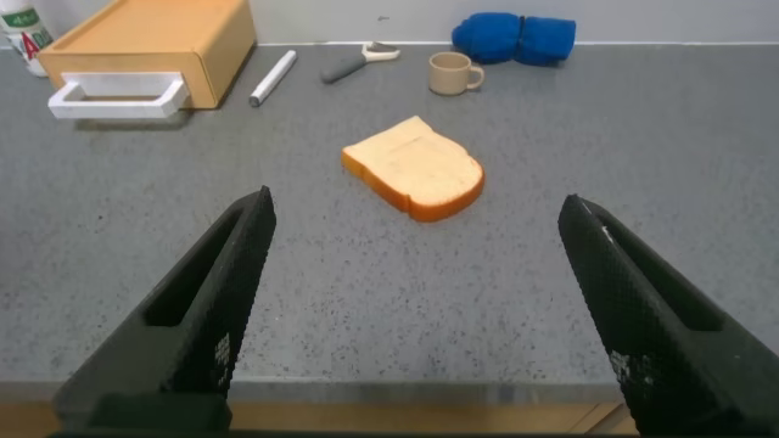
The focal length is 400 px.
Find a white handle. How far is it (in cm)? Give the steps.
Location: (85, 84)
Edges: (51, 96), (187, 95)
Span in the image = sqrt((187 - 51)**2 + (96 - 95)**2) = 136 px
Actual span ~ 15.4 cm
Depth = focal length * actual span / span in the image = 400 * 15.4 / 136 = 45.3 cm
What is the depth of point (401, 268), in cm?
33.6
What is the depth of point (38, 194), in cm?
40.9
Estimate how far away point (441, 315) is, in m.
0.304
